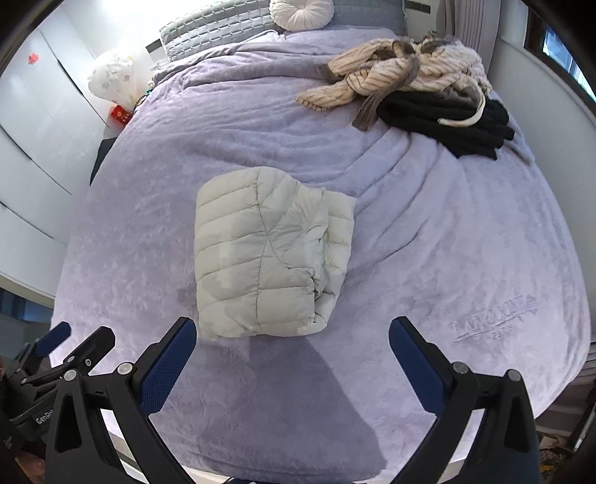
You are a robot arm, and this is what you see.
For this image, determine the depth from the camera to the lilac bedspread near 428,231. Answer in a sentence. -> In this image, the depth of the lilac bedspread near 428,231 is roughly 32 cm.
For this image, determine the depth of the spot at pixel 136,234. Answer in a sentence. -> In this image, the depth of the spot at pixel 136,234 is roughly 44 cm.
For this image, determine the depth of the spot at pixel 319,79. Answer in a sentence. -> In this image, the depth of the spot at pixel 319,79 is roughly 62 cm.
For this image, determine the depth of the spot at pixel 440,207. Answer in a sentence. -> In this image, the depth of the spot at pixel 440,207 is roughly 33 cm.
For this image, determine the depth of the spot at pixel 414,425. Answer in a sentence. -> In this image, the depth of the spot at pixel 414,425 is roughly 22 cm.
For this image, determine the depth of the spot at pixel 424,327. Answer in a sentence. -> In this image, the depth of the spot at pixel 424,327 is roughly 27 cm.
